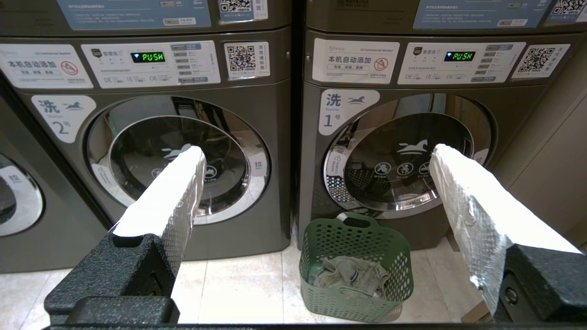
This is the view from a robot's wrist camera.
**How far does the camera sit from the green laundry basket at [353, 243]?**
about 46.5 inches

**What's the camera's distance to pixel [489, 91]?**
about 30.2 inches

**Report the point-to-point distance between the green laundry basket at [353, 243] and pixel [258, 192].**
about 17.3 inches

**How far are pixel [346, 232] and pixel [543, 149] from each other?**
about 27.7 inches

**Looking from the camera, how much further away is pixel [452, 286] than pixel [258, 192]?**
about 10.0 inches

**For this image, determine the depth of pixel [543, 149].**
about 36.9 inches

